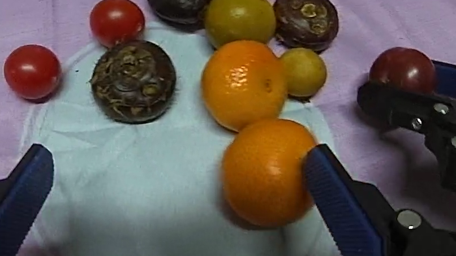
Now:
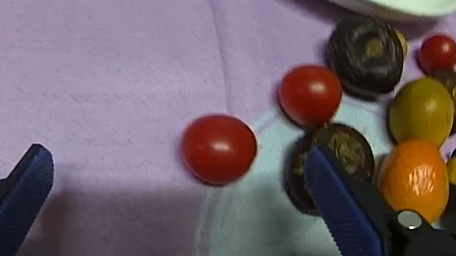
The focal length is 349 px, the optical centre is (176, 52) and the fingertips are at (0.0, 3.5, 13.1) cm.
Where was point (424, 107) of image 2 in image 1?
[230, 13]
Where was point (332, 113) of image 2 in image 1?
[134, 34]
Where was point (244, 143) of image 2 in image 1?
[47, 64]
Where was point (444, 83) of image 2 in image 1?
[291, 0]
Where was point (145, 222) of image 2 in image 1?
out of view
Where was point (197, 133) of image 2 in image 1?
[11, 61]
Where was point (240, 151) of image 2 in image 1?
[43, 69]
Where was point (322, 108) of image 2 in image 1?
[120, 31]
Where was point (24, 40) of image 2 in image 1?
out of view
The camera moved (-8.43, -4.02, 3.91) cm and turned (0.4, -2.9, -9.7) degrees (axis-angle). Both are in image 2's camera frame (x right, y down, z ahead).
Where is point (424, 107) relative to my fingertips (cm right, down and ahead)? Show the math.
Same point in image 1: (230, 13)
Lens distortion: too large to triangulate
Depth by eye ≈ 13.9 cm
Right of the camera ≈ 12.2 cm
Down from the camera ≈ 2.8 cm
From the fingertips = (right, down, depth) - fingertips = (12.2, 2.8, 13.9) - (0.0, 3.5, 13.1) = (12.2, -0.7, 0.8) cm
Between the fingers? no
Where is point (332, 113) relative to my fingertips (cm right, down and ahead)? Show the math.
Same point in image 1: (134, 34)
Lens distortion: too large to triangulate
Depth by eye ≈ 14.9 cm
Right of the camera ≈ 7.3 cm
Down from the camera ≈ 2.9 cm
From the fingertips = (right, down, depth) - fingertips = (7.3, 2.9, 14.9) - (0.0, 3.5, 13.1) = (7.3, -0.6, 1.8) cm
Between the fingers? no
